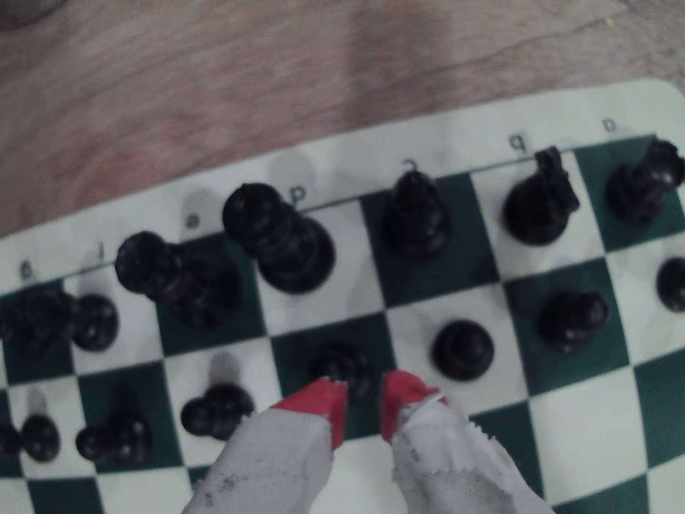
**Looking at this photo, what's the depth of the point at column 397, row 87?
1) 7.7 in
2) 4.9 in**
1)

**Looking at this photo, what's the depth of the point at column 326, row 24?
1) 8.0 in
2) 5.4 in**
1)

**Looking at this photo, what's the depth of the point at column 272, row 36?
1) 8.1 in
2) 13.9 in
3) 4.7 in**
1)

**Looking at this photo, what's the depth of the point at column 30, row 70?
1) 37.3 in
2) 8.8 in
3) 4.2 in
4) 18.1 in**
2)

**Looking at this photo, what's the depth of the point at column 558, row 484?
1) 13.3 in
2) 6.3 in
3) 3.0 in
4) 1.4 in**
2)

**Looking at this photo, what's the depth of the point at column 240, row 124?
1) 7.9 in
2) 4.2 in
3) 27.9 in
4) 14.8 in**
1)

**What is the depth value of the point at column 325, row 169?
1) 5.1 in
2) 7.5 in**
2)

